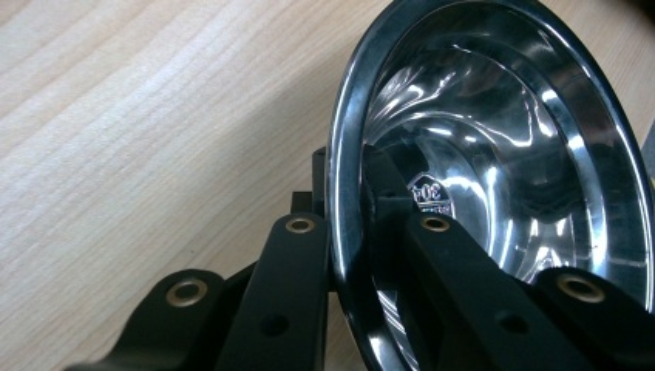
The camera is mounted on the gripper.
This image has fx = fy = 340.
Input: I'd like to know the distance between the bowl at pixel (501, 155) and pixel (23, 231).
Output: Around 0.181 m.
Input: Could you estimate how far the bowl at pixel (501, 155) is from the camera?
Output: Estimated at 0.151 m.
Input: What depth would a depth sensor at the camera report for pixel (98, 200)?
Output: About 0.110 m.
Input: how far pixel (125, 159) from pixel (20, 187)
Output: roughly 0.030 m
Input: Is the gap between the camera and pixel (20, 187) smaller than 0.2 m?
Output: yes
